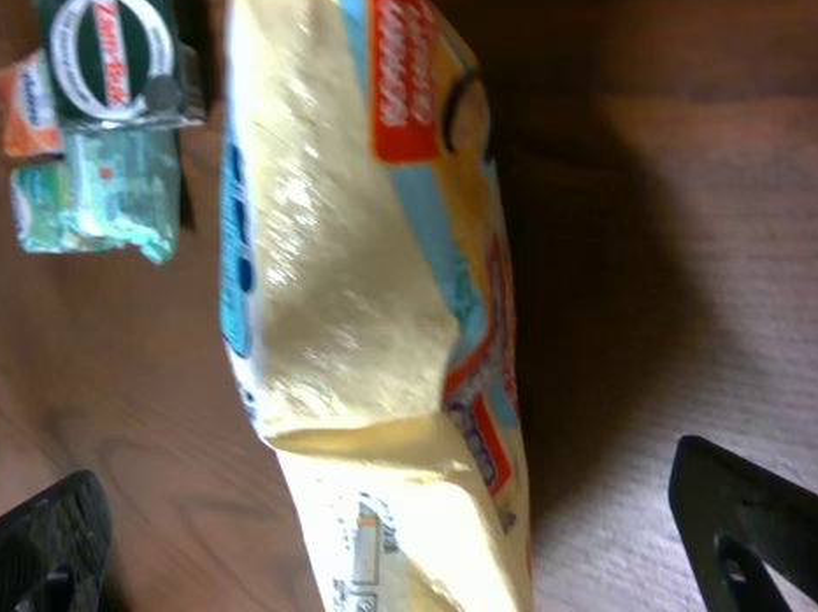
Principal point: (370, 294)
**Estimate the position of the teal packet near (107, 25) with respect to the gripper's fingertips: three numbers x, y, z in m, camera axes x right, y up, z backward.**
(-0.114, 0.152, -0.150)

